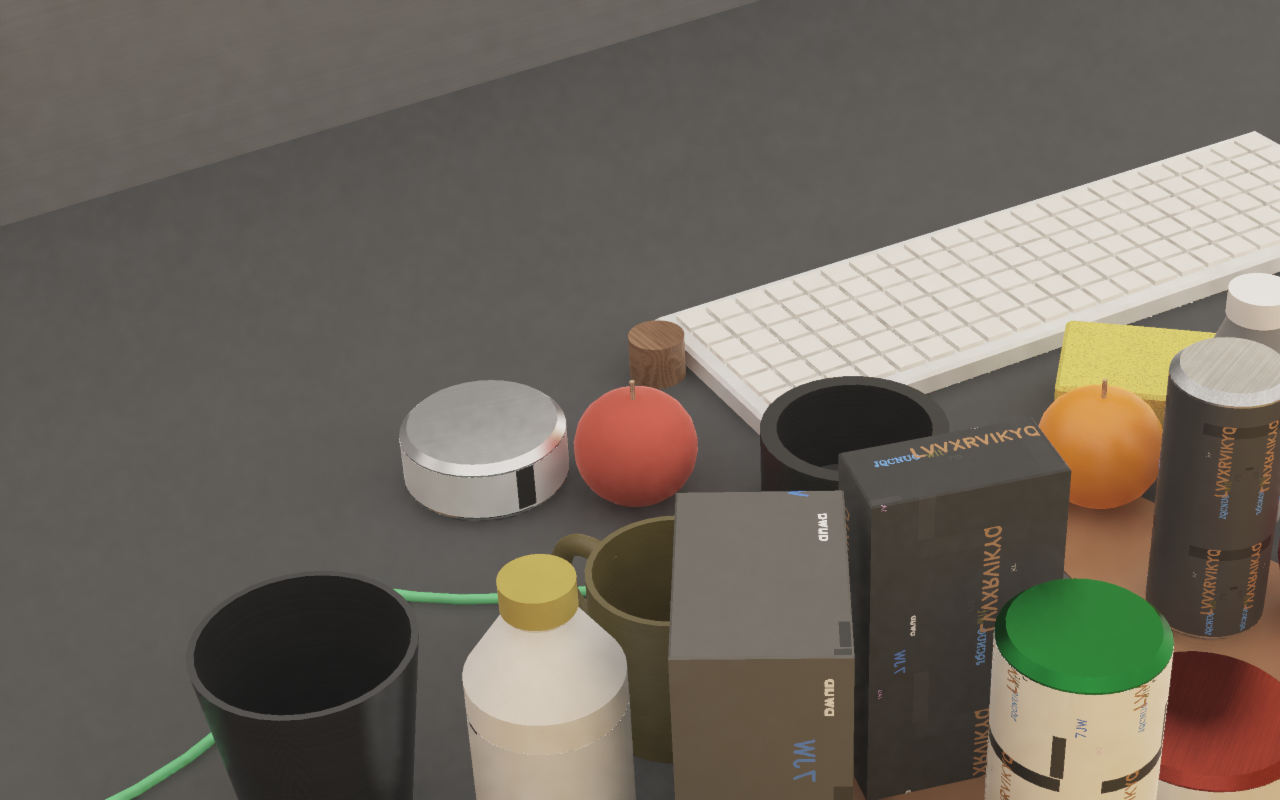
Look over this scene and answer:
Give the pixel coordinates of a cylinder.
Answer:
(657, 354)

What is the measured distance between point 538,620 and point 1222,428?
316mm

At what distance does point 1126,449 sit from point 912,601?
0.23 meters

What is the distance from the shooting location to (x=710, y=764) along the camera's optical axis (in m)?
0.78

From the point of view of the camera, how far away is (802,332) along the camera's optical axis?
3.902ft

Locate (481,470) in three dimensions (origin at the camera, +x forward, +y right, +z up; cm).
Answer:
(106.5, -7.8, -3.5)

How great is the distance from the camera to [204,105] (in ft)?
4.63

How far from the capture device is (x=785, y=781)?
78.5cm

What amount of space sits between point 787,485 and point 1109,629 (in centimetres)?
25.8

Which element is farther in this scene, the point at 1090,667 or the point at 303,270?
the point at 303,270

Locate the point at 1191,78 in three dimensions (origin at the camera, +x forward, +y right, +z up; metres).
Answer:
(1.473, 0.376, 0.219)

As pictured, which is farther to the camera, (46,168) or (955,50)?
(955,50)

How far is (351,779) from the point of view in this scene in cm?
83.9

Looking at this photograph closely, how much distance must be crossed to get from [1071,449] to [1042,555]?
0.19 metres

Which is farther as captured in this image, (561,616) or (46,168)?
(46,168)

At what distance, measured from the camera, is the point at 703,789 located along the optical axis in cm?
78.9

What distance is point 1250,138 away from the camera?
4.456 ft

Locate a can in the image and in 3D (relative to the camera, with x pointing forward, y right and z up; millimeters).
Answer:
[484, 450], at (1076, -77, -25)

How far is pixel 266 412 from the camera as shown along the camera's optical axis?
1.18 meters
